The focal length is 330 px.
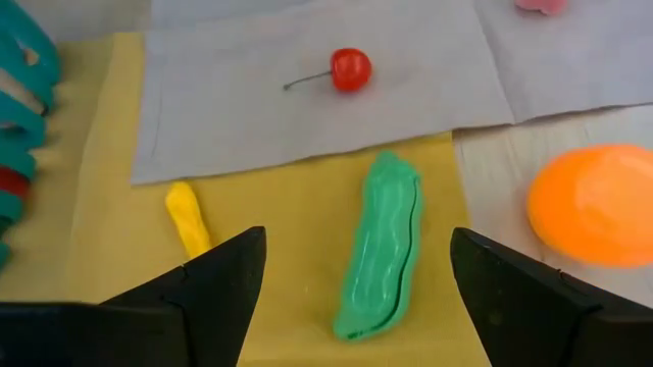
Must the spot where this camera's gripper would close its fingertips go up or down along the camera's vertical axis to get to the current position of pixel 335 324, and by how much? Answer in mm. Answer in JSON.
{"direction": "down", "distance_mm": 44}

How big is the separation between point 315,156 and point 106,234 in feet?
0.425

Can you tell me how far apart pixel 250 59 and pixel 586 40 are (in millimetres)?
208

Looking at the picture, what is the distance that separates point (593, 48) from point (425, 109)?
0.346 ft

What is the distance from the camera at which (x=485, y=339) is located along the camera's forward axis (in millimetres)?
87

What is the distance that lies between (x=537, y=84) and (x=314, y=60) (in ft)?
0.438

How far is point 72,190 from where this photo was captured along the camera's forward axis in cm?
20.4

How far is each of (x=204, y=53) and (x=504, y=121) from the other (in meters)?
0.198

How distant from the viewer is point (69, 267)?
185 millimetres

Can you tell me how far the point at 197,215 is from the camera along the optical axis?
0.180m

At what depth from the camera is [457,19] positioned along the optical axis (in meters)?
0.211

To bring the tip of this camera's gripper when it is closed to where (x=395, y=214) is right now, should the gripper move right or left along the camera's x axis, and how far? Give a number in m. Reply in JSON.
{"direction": "right", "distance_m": 0.020}

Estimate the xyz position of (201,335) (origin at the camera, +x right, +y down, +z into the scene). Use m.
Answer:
(-0.025, 0.030, 0.065)

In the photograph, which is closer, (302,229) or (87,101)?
(302,229)

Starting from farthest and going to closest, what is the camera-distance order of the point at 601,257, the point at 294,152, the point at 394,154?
the point at 294,152 > the point at 394,154 > the point at 601,257

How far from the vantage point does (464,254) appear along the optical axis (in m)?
0.096

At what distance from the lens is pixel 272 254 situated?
0.570ft

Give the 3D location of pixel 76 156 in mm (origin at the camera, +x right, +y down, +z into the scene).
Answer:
(-165, -20, 212)

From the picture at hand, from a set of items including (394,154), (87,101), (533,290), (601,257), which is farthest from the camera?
(87,101)

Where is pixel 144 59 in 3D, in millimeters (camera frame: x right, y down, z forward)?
(-132, -91, 234)

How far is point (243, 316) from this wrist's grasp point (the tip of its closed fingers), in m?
0.043

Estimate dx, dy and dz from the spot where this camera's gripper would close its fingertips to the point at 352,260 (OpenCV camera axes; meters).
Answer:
(0.000, 0.014, 0.041)

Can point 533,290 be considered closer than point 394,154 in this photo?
Yes

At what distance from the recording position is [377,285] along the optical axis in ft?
0.468

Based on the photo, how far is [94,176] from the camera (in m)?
0.204

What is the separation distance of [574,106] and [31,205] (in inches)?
12.89

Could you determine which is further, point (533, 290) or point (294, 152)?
point (294, 152)
